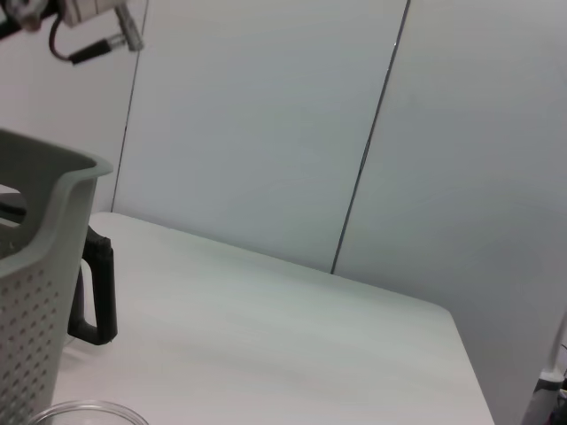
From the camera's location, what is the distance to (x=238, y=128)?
863mm

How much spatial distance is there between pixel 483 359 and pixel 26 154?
764 mm

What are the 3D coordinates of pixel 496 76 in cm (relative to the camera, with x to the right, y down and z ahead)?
(31.9, -20.3, 79.5)

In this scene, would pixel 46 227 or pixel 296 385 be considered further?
pixel 296 385

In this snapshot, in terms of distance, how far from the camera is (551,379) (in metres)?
1.819

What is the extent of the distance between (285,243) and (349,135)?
20.2 centimetres

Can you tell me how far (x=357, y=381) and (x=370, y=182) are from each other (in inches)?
14.82

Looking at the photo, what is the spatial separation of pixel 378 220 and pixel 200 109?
0.335 m

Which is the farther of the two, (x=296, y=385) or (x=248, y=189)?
(x=248, y=189)

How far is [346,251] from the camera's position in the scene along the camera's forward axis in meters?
0.871

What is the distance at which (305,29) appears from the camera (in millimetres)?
823

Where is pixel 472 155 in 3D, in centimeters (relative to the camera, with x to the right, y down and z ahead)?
(29.3, -9.1, 81.9)

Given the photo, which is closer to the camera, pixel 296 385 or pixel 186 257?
pixel 296 385

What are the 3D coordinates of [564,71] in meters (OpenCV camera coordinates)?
(0.411, -0.208, 0.782)

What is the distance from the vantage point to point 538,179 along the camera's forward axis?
81.2 centimetres

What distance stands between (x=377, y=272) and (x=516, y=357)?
0.838 ft

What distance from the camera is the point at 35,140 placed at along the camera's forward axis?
1.156 feet

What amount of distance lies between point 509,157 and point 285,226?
35.6cm

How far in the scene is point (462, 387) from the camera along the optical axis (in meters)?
0.595

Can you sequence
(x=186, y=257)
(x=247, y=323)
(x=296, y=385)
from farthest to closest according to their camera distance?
(x=186, y=257), (x=247, y=323), (x=296, y=385)

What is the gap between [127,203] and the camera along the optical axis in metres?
0.912

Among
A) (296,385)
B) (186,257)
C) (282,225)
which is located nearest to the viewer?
(296,385)

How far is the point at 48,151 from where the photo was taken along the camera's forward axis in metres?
0.350
